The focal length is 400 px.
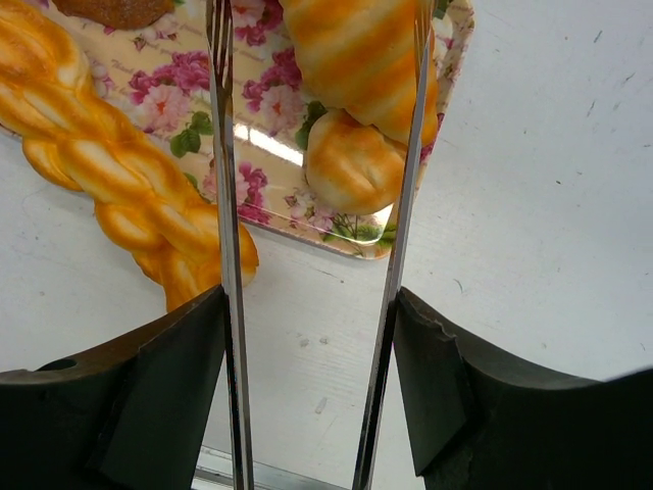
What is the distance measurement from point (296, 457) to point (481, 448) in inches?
11.18

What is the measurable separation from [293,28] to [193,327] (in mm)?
182

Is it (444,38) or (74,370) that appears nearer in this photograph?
(74,370)

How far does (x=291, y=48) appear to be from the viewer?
0.289 m

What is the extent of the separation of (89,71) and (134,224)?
100 mm

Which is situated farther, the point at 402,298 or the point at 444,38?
the point at 444,38

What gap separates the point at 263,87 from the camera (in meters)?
0.287

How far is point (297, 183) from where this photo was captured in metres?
0.297

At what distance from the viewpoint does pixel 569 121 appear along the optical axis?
0.333 metres

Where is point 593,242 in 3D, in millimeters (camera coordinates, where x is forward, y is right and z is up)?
(343, 231, 7)

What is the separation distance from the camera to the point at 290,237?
30.2 centimetres

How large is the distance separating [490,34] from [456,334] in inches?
12.15

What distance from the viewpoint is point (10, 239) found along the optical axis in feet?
0.895

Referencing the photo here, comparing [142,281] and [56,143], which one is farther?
[142,281]

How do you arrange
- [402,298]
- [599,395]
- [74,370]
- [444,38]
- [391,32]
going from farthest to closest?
[444,38], [391,32], [402,298], [74,370], [599,395]

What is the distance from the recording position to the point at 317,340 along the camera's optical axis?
0.310 m

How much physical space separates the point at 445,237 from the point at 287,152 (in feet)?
0.464

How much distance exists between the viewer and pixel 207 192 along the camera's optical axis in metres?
0.287

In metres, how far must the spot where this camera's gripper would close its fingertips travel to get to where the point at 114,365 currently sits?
0.083

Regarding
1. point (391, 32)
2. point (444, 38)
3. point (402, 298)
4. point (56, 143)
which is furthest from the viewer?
point (444, 38)

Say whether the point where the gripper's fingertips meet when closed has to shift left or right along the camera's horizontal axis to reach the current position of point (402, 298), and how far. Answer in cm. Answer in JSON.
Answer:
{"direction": "right", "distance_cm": 3.1}

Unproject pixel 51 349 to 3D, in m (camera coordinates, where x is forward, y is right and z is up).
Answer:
(0.281, -0.196, -0.070)

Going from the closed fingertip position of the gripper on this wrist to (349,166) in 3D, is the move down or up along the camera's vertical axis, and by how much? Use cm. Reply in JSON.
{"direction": "up", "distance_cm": 7.0}

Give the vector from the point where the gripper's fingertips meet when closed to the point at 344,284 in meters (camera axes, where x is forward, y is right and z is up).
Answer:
(0.161, 0.020, -0.009)

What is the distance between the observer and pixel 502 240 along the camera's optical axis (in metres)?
0.329

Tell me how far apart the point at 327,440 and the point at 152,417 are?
261 millimetres

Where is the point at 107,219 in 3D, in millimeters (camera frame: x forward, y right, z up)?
(244, -135, 19)
